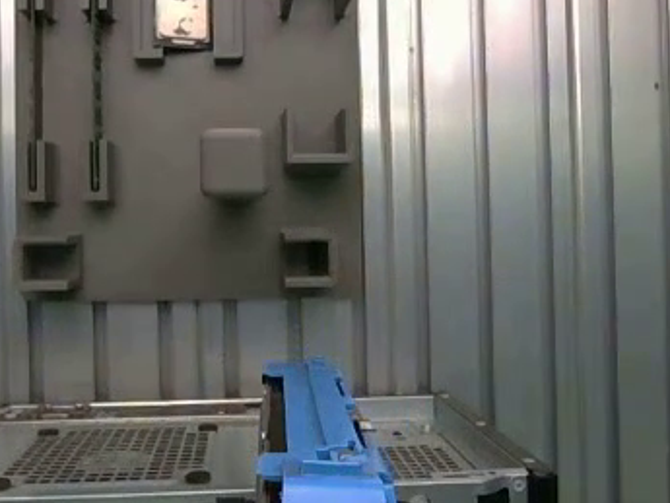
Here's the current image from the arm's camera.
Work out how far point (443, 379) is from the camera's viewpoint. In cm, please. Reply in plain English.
The distance between the lens and point (443, 379) is 48.6cm.
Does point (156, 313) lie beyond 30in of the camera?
No.
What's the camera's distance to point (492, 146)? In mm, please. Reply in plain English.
The distance from the camera to point (492, 146) is 488mm.
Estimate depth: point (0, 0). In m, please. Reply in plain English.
Point (0, 0) sits 0.453m from the camera.
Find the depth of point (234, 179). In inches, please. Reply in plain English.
Point (234, 179) lies at roughly 12.8in from the camera.
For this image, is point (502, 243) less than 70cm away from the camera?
Yes.
